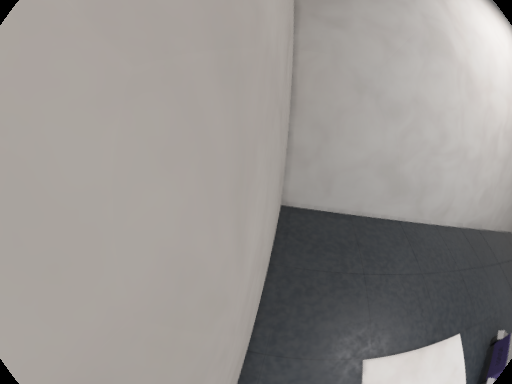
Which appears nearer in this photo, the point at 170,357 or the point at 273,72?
the point at 170,357

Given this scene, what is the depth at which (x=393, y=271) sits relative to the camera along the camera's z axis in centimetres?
107.1

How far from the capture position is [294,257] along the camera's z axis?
4.164 feet

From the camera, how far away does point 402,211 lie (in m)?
1.50

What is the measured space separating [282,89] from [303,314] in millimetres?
1149

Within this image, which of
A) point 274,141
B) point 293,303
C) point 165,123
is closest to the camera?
point 165,123

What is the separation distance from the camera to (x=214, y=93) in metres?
0.12

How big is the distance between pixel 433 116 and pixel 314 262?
1623mm

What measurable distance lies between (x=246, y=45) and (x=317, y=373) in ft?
3.99

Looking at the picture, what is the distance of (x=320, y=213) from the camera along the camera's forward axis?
1.70m

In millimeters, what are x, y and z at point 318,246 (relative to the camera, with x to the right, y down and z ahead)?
(493, 430, 1352)

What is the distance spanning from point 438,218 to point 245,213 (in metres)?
2.48

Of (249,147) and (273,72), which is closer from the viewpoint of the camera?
(249,147)

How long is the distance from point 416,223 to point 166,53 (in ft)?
7.86

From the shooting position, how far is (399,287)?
94.2cm

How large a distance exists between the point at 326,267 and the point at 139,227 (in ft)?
4.43

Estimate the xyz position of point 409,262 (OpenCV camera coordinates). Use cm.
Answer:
(132.0, 60.6, 111.0)

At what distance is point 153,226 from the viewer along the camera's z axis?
78 mm

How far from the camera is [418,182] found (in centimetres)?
129.9

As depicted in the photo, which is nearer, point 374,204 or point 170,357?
point 170,357

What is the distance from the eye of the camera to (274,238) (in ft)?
4.69

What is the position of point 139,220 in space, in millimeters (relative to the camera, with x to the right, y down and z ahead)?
(-50, 12, 68)

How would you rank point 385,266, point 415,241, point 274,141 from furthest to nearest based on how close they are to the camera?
point 415,241 > point 385,266 > point 274,141
